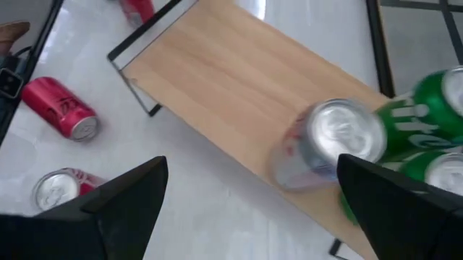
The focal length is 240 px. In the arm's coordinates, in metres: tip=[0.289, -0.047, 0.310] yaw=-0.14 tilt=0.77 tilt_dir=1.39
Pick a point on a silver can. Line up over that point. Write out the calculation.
Silver can: at (336, 128)
Going straight down, the gripper lands at: (229, 215)
Offset right in the image ≈ 0.066 m
Offset up in the image ≈ 0.042 m
Image right, in the arm's axes = (cos(yaw), sin(yaw)) = (cos(-0.14), sin(-0.14)) = (0.990, -0.140)
Image up, in the arm's axes = (-sin(yaw), cos(yaw)) = (0.140, 0.990)
Move = offset right × image right + offset up × image up = 0.066 × (0.990, -0.140) + 0.042 × (0.140, 0.990) = (0.071, 0.032) m
Target = tip + move = (0.289, -0.047) + (0.071, 0.032) = (0.360, -0.015) m
Length of the move = √(0.071² + 0.032²) = 0.078 m
Lined up to begin with (within 0.02 m)? 0.078 ≥ 0.02, so no
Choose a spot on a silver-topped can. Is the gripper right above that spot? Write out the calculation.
Silver-topped can: at (66, 183)
Going straight down, the gripper lands at: (229, 215)
Offset right in the image ≈ -0.205 m
Offset up in the image ≈ 0.026 m
Image right, in the arm's axes = (cos(yaw), sin(yaw)) = (cos(-0.14), sin(-0.14)) = (0.990, -0.140)
Image up, in the arm's axes = (-sin(yaw), cos(yaw)) = (0.140, 0.990)
Move = offset right × image right + offset up × image up = -0.205 × (0.990, -0.140) + 0.026 × (0.140, 0.990) = (-0.199, 0.054) m
Target = tip + move = (0.289, -0.047) + (-0.199, 0.054) = (0.090, 0.007) m
Length of the move = √((-0.199)² + 0.054²) = 0.206 m
Lined up (within 0.02 m)? 0.206 ≥ 0.02, so no
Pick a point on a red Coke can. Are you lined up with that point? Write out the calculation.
Red Coke can: at (47, 97)
Going straight down, the gripper lands at: (229, 215)
Offset right in the image ≈ -0.303 m
Offset up in the image ≈ 0.173 m
Image right, in the arm's axes = (cos(yaw), sin(yaw)) = (cos(-0.14), sin(-0.14)) = (0.990, -0.140)
Image up, in the arm's axes = (-sin(yaw), cos(yaw)) = (0.140, 0.990)
Move = offset right × image right + offset up × image up = -0.303 × (0.990, -0.140) + 0.173 × (0.140, 0.990) = (-0.276, 0.214) m
Target = tip + move = (0.289, -0.047) + (-0.276, 0.214) = (0.013, 0.167) m
Length of the move = √((-0.276)² + 0.214²) = 0.349 m
Lined up (within 0.02 m)? 0.349 ≥ 0.02, so no
